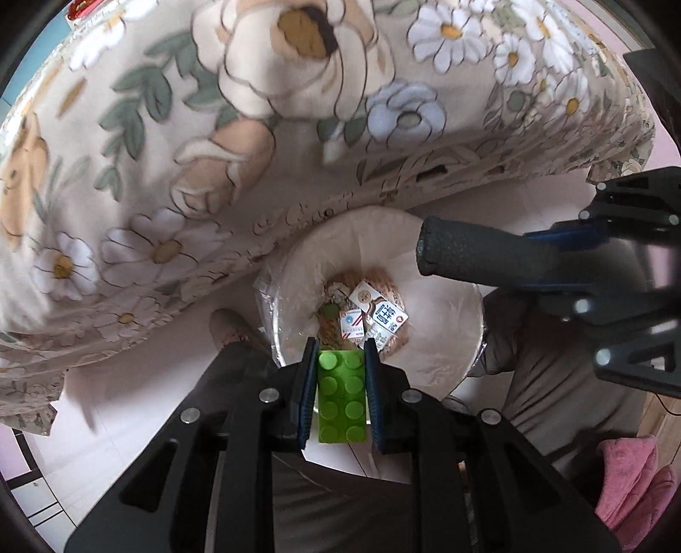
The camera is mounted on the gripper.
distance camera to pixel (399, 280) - 50.5 centimetres
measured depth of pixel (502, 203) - 60.8 centimetres
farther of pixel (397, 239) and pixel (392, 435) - pixel (397, 239)
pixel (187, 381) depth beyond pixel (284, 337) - 23.8 centimetres
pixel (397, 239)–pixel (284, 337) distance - 19.5 centimetres
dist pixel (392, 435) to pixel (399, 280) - 45.2 centimetres
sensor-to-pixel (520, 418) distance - 20.7 centimetres
